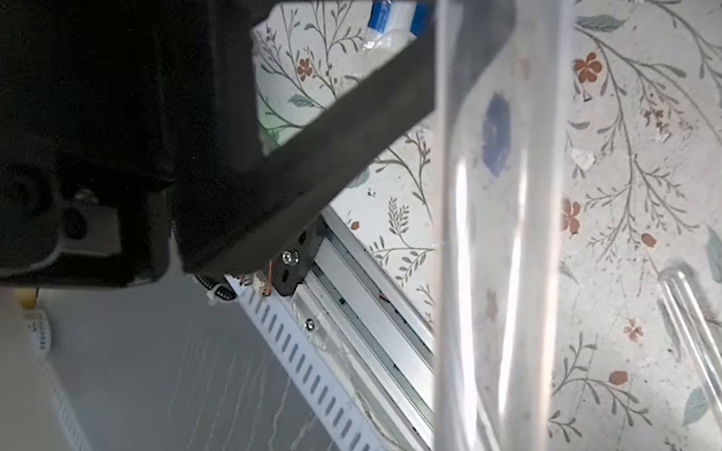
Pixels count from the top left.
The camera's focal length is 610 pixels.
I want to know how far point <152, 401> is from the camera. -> 66.5 cm.
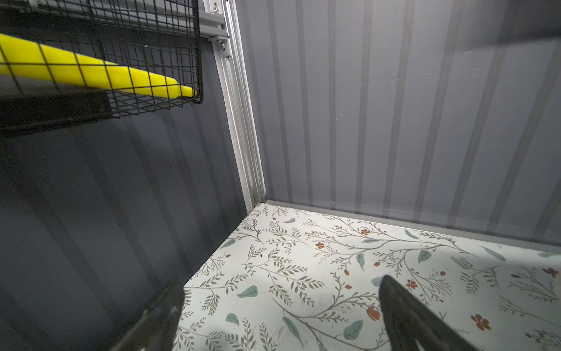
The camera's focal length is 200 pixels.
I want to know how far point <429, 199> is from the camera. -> 38.1 cm.
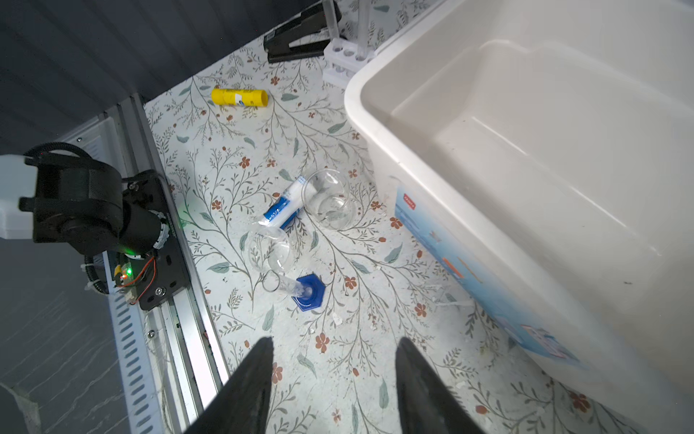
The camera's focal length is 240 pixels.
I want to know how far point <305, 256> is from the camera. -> 33.0 cm.
